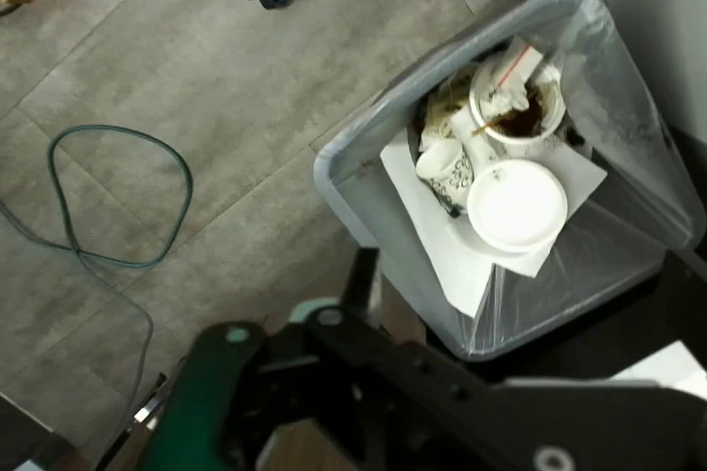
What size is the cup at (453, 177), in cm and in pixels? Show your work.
True size ≈ 9.9 cm
Opposite edges: (429, 148), (467, 193)
Size in the image = sqrt((467 - 429)^2 + (193 - 148)^2) = 59 px
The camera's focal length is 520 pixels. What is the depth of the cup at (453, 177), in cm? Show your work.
Distance from the camera = focal length * true size / size in the image = 520 * 9.9 / 59 = 87.3 cm
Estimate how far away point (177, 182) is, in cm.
122.7
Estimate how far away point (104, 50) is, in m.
1.105
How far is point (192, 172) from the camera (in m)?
1.217
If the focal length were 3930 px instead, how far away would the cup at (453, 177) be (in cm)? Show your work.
Distance from the camera = focal length * true size / size in the image = 3930 * 9.9 / 59 = 659.4 cm
